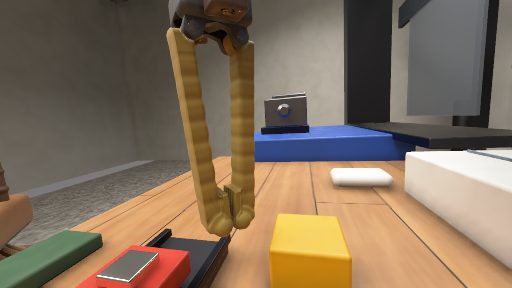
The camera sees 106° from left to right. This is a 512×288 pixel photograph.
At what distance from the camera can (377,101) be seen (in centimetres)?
139.0

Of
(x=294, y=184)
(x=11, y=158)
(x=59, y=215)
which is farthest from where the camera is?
(x=11, y=158)

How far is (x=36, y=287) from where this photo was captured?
23.6 centimetres

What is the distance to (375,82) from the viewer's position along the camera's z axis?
1376mm

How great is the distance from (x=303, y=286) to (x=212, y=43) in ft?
16.781

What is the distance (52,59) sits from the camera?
368.6 centimetres

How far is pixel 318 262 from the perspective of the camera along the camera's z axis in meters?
0.189

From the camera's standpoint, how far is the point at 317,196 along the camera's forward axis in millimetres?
458

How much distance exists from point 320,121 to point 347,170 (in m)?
3.911

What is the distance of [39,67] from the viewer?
11.482 feet

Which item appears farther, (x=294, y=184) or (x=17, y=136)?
(x=17, y=136)

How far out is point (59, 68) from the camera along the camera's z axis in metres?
3.788

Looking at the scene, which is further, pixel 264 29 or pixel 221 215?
pixel 264 29

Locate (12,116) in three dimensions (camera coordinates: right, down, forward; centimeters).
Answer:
(-393.7, -44.5, 315.5)

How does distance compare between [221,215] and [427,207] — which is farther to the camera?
[427,207]

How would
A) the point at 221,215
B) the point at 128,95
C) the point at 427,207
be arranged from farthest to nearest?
the point at 128,95 → the point at 427,207 → the point at 221,215

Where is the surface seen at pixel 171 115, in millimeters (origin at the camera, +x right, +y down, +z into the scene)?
(-2188, -738, 5053)

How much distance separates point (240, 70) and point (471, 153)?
0.486 metres

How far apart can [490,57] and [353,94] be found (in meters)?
3.173

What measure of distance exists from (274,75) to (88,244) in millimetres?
4405

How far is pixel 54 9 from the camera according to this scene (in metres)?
3.741

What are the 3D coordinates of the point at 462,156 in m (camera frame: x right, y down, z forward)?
(0.387, 0.023, 0.365)

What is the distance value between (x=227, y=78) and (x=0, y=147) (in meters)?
3.967
